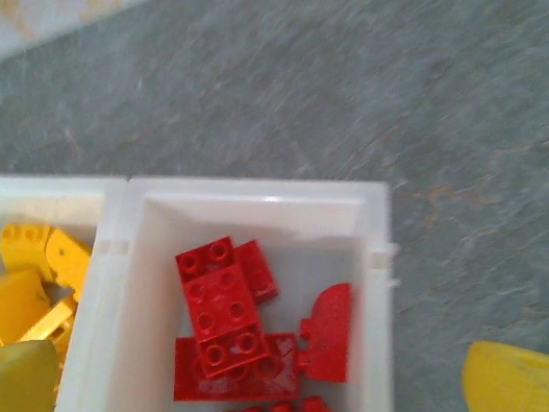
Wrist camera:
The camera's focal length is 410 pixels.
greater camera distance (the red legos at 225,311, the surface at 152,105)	surface at 152,105
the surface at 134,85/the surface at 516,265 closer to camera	surface at 516,265
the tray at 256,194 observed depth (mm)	182
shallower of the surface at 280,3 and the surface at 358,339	surface at 358,339
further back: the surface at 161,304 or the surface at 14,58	surface at 14,58
